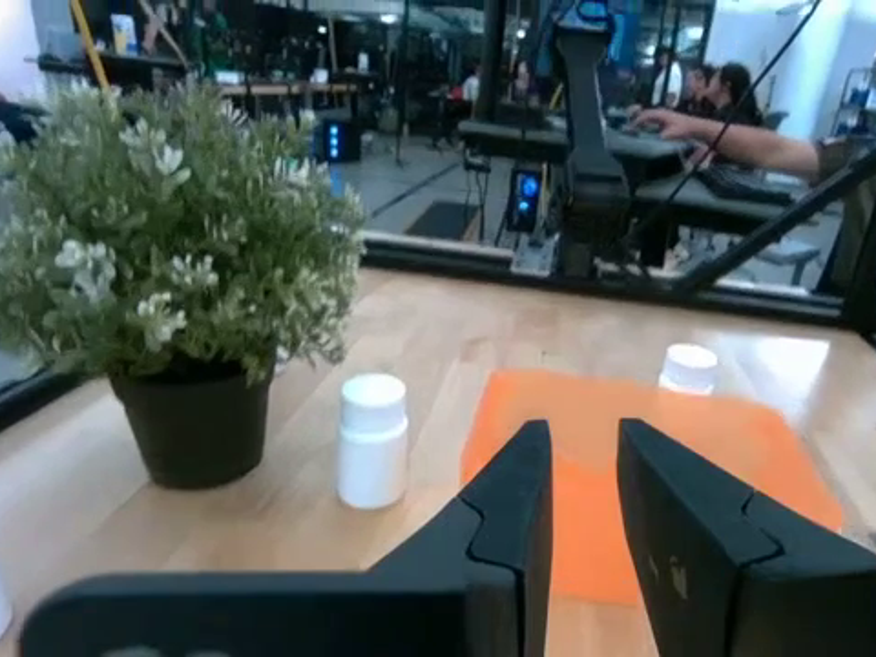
**To pass between the bottle at (371, 431) and the potted plant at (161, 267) without going around either, which side of the potted plant should the fingers skim past, left or right?**
right

**If the bottle at (371, 431) should be pushed toward the potted plant, do the fingers go on its right or left side in the camera image?**
right

